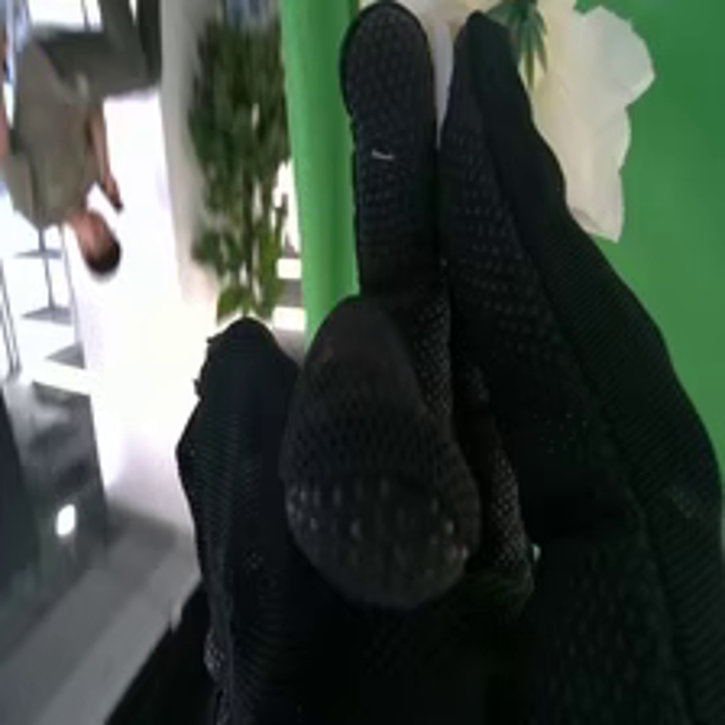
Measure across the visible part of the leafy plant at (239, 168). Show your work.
Real size ≈ 53.7 cm
Edge pixels: (201, 170), (278, 167)
Size in pixels = √((278 − 201)² + (170 − 167)²) = 77 px
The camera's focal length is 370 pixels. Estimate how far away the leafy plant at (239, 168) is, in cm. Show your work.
Distance from the camera = focal length × real size ÷ size in pixels = 370 × 53.7 ÷ 77 = 258.0 cm
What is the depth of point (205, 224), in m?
2.645
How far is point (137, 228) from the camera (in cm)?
252.6
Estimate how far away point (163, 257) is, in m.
2.524
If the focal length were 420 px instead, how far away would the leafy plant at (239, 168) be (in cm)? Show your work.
Distance from the camera = focal length × real size ÷ size in pixels = 420 × 53.7 ÷ 77 = 292.9 cm
